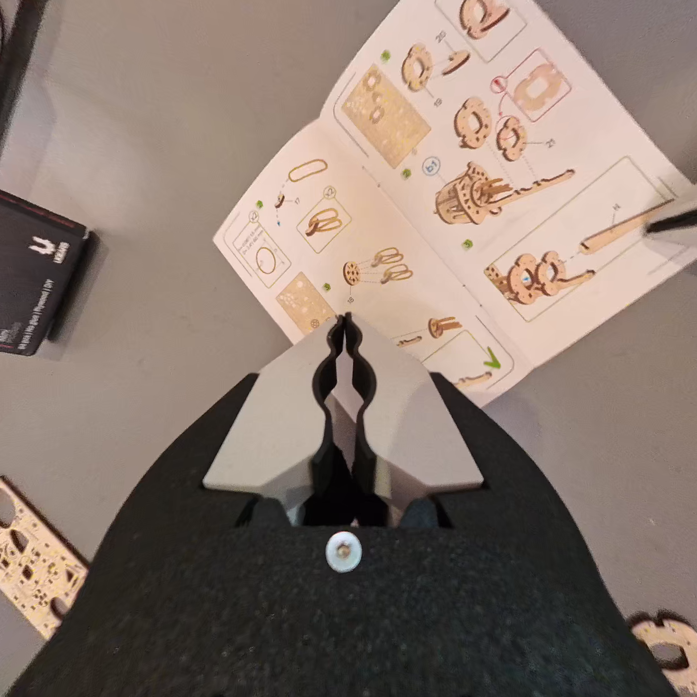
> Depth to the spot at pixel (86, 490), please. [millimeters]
220 mm
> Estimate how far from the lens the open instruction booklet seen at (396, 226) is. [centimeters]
15 cm
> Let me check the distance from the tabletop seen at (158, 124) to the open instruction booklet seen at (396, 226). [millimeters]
157 mm
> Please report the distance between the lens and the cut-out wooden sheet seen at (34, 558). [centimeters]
24 cm
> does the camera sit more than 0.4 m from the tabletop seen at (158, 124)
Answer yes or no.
no
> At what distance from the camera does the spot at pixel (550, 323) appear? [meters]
0.13 m
